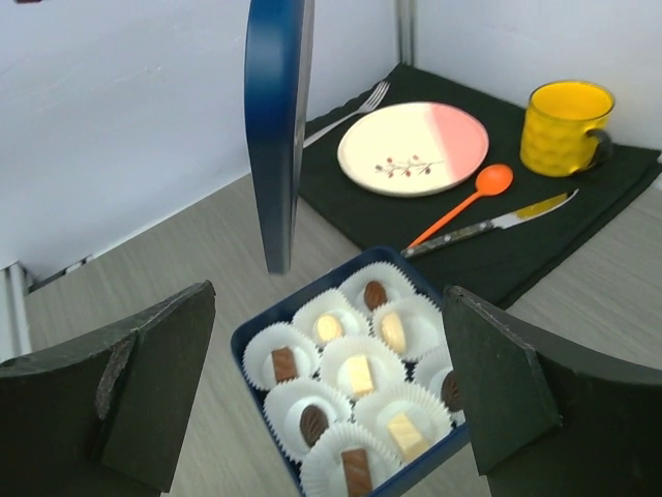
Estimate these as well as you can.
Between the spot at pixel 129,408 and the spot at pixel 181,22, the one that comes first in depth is the spot at pixel 129,408.
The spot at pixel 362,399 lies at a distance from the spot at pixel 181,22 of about 50.1 cm.
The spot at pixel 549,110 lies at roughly 48.5 cm from the camera.
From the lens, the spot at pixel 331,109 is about 72.6 cm away.
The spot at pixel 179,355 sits 11.8 cm from the camera.
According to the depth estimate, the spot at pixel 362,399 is 34.2 cm from the camera.
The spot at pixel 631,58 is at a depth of 45.8 cm.
